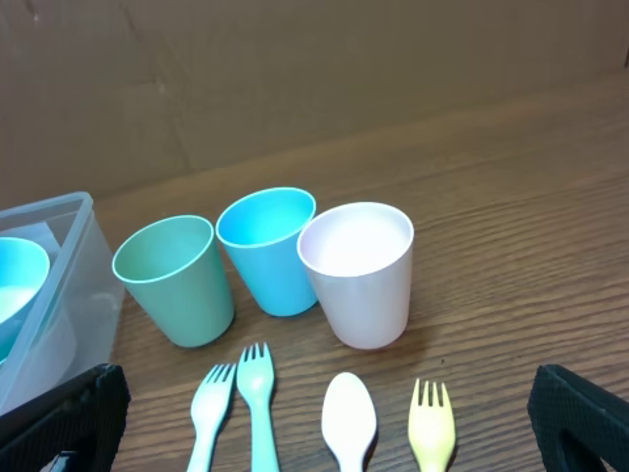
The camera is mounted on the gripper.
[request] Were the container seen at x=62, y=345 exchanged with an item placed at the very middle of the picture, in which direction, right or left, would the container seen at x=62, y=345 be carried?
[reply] right
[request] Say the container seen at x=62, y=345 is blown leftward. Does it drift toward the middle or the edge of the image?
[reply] the edge
